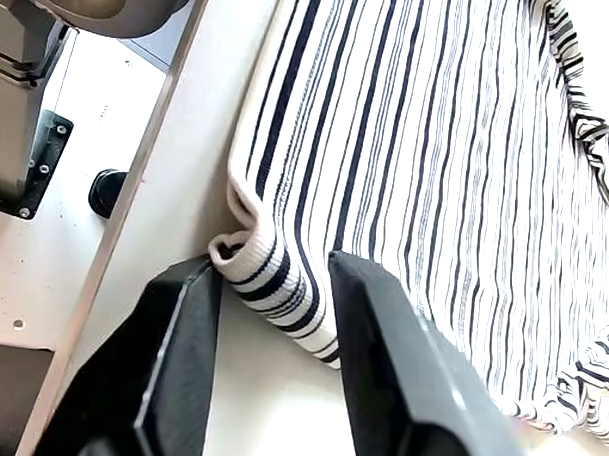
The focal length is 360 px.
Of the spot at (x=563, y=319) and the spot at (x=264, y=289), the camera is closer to the spot at (x=264, y=289).
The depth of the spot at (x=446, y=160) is 0.175 meters.
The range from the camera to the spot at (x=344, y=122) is 0.134 meters.
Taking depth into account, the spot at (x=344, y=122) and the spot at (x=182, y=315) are 0.094 meters apart.
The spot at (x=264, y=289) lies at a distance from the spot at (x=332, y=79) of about 0.081 meters.
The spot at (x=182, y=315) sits 0.066 meters from the camera.
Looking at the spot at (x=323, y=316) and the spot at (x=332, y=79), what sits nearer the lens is the spot at (x=323, y=316).
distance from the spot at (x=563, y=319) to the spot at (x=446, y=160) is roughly 0.146 meters
